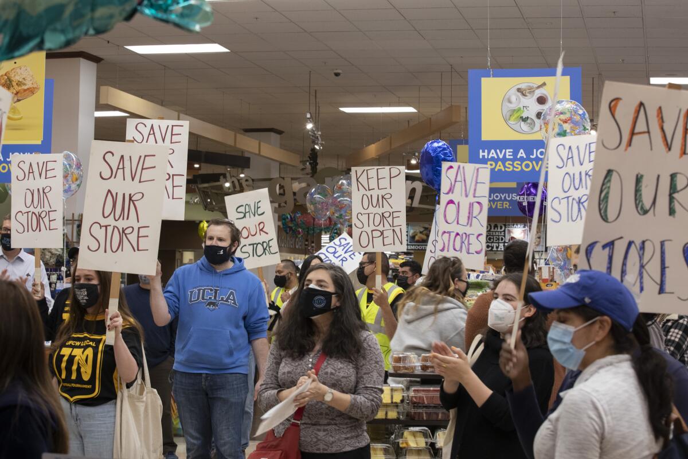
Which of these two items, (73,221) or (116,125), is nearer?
(73,221)

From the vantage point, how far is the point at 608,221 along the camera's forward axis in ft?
9.21

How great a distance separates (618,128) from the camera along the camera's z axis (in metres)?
2.78

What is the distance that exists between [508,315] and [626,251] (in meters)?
0.94

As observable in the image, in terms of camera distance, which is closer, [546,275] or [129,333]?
[129,333]

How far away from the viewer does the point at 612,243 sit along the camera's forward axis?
2.81 m

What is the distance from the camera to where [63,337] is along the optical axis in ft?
14.3

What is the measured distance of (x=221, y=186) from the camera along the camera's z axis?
65.3 feet

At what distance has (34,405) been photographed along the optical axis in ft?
7.56

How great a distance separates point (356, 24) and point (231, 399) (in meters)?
8.08

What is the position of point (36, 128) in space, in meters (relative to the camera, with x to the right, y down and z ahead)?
(-3.24, -1.07, 9.02)

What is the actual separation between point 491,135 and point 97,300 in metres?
6.22

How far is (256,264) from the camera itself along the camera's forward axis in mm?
7441

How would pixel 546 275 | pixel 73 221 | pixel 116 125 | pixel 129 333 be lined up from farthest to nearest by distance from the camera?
pixel 116 125 > pixel 73 221 > pixel 546 275 > pixel 129 333

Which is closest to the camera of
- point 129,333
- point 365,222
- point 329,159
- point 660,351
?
point 660,351

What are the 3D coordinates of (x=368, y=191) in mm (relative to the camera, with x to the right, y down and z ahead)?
(195, -306, 6863)

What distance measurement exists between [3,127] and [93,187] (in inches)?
38.2

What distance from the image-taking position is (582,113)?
26.3ft

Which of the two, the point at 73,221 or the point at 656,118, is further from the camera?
the point at 73,221

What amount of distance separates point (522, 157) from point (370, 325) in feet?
11.3

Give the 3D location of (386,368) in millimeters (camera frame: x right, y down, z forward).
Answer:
(332, 1080, 6648)

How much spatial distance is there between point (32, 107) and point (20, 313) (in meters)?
7.18

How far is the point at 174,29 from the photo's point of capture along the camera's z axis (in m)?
12.4
